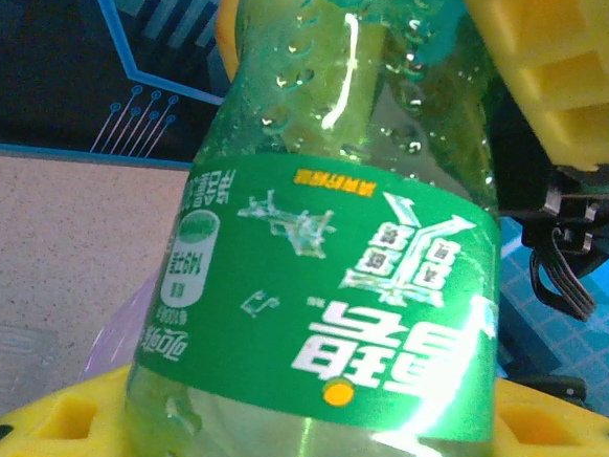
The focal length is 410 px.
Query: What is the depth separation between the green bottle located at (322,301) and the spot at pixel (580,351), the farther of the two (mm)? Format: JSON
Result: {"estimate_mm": 547}
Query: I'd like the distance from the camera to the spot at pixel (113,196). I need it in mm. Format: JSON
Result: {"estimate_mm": 623}
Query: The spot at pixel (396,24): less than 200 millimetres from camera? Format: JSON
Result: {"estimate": true}
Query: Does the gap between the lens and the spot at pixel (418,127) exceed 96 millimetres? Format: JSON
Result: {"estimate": false}
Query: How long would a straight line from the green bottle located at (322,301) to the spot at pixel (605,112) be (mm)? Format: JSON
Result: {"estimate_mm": 58}
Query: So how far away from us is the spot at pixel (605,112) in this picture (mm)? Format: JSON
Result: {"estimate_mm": 70}
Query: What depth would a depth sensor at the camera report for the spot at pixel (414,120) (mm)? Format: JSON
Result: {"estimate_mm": 70}
